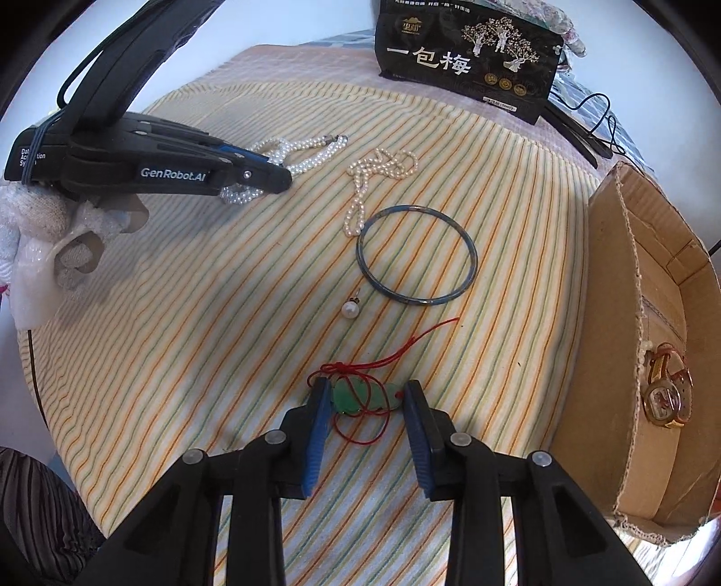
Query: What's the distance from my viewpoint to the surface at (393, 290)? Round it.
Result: 6 in
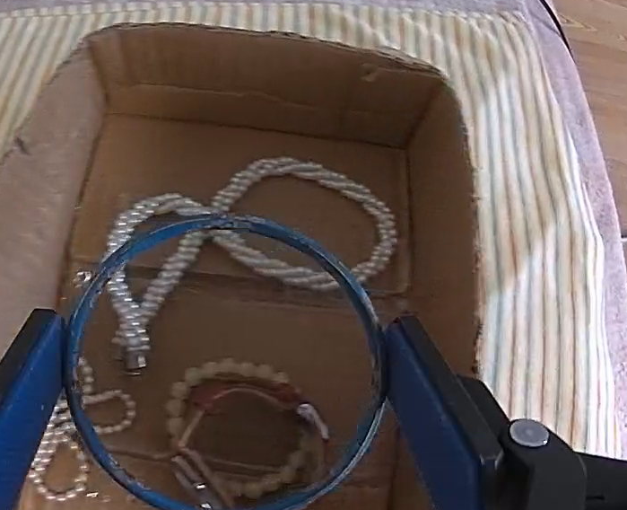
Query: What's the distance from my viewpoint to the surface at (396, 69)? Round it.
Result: 9 in
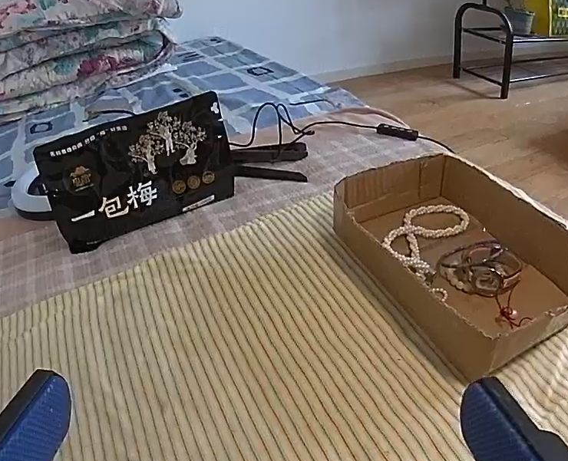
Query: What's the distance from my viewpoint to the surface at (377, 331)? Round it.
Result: 16 in
